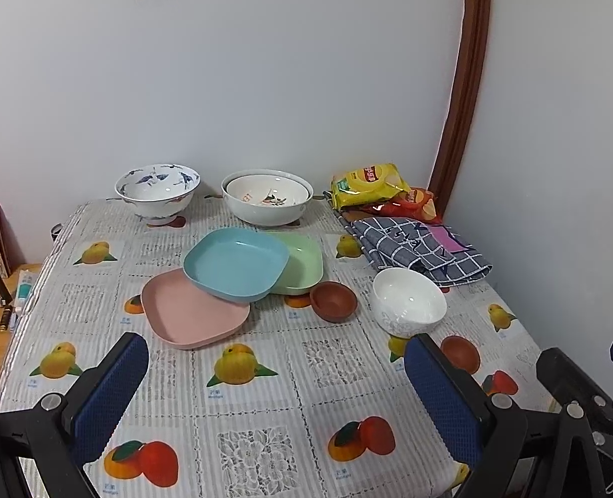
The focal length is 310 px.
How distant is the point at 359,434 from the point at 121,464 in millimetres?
265

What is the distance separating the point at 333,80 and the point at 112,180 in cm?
56.8

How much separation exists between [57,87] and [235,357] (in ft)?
2.180

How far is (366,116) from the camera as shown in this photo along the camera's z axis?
710 millimetres

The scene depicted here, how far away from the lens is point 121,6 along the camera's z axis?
0.390m

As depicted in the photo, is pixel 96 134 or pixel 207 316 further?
pixel 96 134

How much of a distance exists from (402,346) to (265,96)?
0.563 meters

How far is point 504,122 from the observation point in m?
0.619

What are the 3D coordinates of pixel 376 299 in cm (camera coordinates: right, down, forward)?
(9.8, 7.0, 41.7)

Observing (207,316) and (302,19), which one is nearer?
(207,316)

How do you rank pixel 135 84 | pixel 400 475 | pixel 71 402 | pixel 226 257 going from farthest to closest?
1. pixel 135 84
2. pixel 226 257
3. pixel 400 475
4. pixel 71 402

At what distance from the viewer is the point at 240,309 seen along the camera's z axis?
413 mm

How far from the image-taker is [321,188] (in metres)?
0.795

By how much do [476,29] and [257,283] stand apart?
2.799 feet

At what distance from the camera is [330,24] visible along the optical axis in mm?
552

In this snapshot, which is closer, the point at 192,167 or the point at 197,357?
the point at 197,357

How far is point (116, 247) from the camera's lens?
488 millimetres

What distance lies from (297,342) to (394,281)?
18.7 cm

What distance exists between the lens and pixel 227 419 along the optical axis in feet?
0.968

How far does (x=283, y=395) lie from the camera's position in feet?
1.099

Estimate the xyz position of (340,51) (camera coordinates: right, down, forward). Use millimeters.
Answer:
(87, -448, 596)

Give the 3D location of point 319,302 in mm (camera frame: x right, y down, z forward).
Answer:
(20, 80, 457)

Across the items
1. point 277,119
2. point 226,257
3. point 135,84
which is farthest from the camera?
point 277,119
